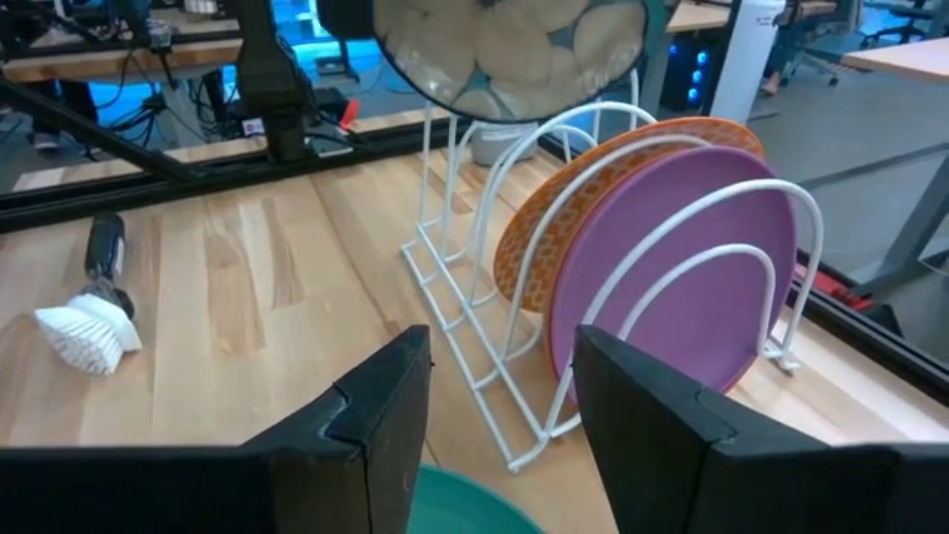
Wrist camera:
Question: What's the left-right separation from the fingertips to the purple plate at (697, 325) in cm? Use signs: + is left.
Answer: -13.9

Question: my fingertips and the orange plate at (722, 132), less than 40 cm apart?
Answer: yes

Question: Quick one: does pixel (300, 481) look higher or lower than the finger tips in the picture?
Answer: lower

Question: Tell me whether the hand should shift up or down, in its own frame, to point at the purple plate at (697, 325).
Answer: down

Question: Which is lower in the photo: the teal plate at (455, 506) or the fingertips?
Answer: the teal plate at (455, 506)

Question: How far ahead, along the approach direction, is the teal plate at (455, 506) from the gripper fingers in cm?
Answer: 11.4

